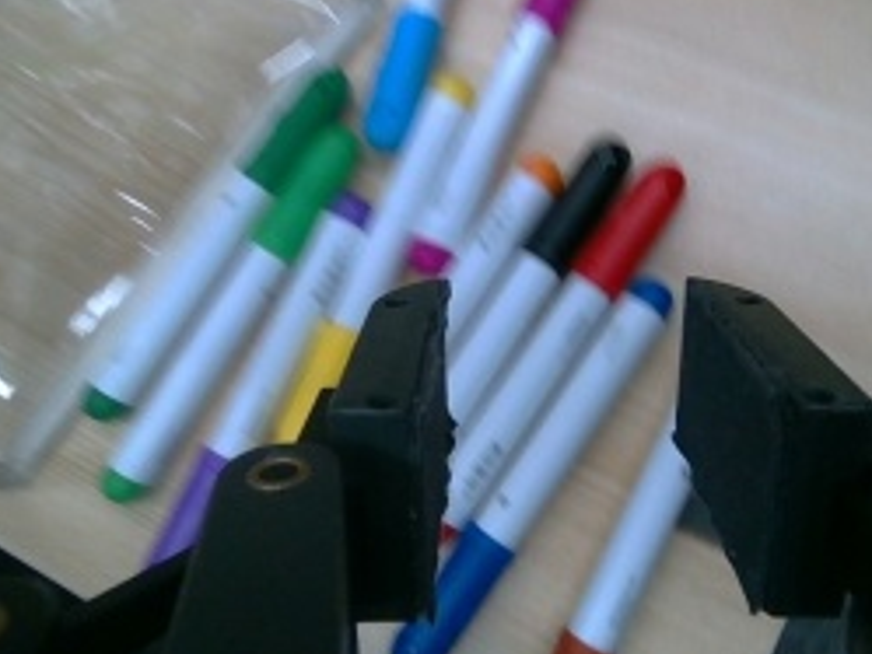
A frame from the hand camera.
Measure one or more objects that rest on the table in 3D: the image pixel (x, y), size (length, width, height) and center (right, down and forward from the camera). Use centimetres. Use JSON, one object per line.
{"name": "green marker", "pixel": [246, 292], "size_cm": [13.1, 1.7, 1.5], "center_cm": [-6.1, -0.4, 24.6]}

